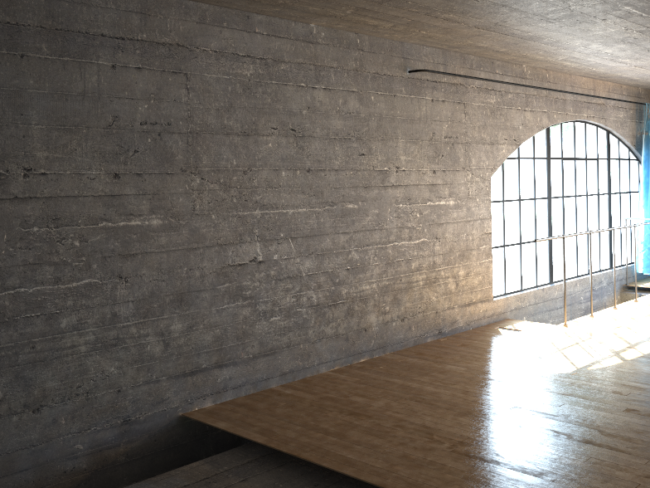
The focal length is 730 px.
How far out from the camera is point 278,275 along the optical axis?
5.06 m

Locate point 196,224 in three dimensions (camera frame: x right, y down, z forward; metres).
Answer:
(-0.80, -0.12, 4.56)

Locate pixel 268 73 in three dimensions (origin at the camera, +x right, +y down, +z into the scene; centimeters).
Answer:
(-39, -116, 489)

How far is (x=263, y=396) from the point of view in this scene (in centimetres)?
488

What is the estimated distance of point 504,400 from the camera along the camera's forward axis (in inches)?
183

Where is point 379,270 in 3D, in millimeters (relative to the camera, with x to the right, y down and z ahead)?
(429, 208, 5804)

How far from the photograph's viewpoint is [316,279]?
5318mm

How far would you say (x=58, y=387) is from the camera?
401 cm

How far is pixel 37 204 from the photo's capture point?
385 cm

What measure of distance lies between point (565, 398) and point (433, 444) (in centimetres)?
117

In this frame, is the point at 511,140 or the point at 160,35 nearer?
the point at 160,35

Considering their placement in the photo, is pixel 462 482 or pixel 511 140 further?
pixel 511 140

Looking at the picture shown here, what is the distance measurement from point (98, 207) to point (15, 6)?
3.71 ft

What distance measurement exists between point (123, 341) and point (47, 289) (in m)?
0.56

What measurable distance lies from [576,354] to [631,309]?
7.10 feet

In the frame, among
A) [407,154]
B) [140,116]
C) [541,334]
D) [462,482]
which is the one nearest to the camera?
[462,482]

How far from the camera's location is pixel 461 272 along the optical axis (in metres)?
6.61

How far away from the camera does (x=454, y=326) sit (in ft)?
21.5

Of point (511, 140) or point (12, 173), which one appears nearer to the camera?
point (12, 173)

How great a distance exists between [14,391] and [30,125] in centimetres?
135

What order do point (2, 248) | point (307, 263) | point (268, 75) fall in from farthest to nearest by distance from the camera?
point (307, 263) → point (268, 75) → point (2, 248)

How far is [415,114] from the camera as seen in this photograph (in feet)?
19.8

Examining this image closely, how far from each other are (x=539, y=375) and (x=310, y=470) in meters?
2.07
